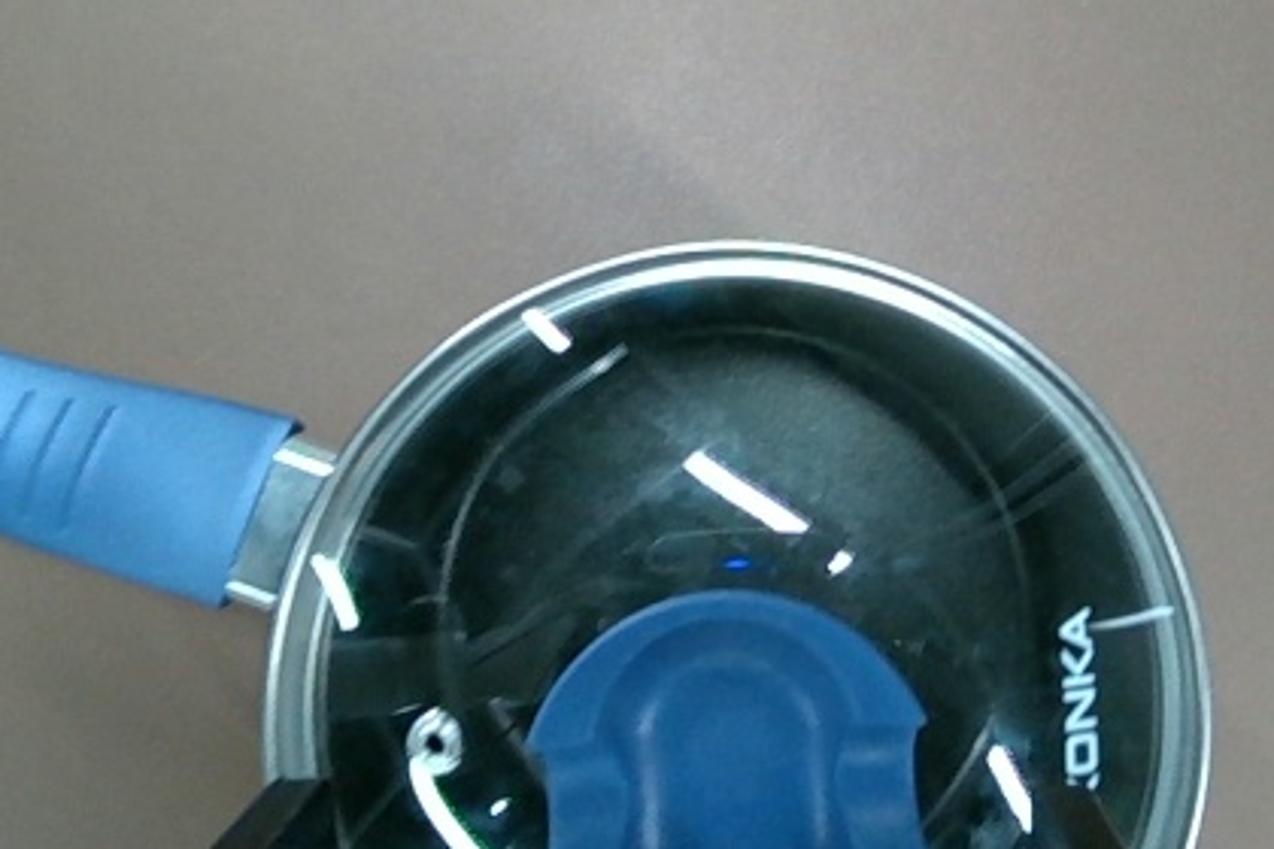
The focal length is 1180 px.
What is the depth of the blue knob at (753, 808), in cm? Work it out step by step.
Physical size ≈ 5.2 cm
Edge pixels: (550, 817), (920, 801)
Size in pixels = √((920 − 550)² + (817 − 801)²) = 370 px
Distance = focal length × physical size ÷ size in pixels = 1180 × 5.2 ÷ 370 = 16.6 cm
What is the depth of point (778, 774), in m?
0.170
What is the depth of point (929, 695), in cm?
24.6
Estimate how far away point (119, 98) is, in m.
0.299
